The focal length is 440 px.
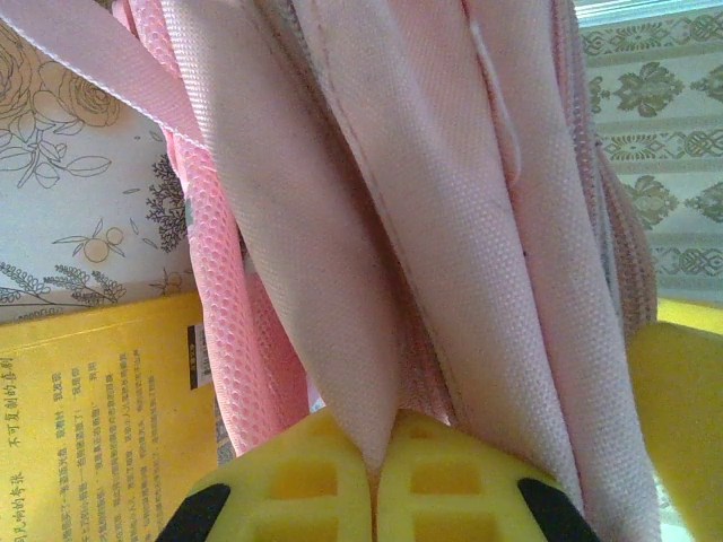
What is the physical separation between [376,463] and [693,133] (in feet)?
2.058

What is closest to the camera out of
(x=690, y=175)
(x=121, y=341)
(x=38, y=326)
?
(x=38, y=326)

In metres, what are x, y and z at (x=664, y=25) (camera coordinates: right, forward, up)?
(0.369, 0.537, 0.304)

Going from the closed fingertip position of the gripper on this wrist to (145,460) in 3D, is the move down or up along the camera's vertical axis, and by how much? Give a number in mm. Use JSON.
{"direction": "down", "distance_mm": 54}

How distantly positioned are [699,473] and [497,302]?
4.1 centimetres

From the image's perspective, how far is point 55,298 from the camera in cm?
17.8

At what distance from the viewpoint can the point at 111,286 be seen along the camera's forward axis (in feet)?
0.657

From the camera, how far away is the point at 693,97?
1.712ft

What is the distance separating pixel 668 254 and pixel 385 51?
0.579 metres

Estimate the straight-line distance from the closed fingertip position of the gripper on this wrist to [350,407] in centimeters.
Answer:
2.5

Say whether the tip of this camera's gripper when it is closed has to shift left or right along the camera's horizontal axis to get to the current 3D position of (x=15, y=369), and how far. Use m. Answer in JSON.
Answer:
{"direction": "left", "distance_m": 0.125}

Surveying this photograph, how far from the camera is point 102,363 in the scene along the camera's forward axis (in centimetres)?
18.2

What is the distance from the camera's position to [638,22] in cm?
54.8

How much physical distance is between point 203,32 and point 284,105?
0.018 m

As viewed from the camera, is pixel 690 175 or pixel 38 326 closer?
pixel 38 326

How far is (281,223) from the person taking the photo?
0.238 ft

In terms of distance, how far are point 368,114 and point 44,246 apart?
0.539 ft

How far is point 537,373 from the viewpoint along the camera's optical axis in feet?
0.228

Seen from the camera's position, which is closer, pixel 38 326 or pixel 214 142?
pixel 214 142

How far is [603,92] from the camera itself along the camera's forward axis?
1.836 feet

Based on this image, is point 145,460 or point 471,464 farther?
point 145,460

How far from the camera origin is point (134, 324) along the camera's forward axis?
197 millimetres

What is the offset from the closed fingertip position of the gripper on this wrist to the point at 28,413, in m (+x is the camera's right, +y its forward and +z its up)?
(-0.123, 0.063, -0.017)

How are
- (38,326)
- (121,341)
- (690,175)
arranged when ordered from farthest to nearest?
(690,175) > (121,341) > (38,326)

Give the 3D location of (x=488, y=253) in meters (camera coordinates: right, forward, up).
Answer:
(0.019, 0.069, 0.003)

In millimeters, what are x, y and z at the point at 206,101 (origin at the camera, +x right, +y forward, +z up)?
(-27, 73, 28)

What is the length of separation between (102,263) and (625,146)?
1.925 ft
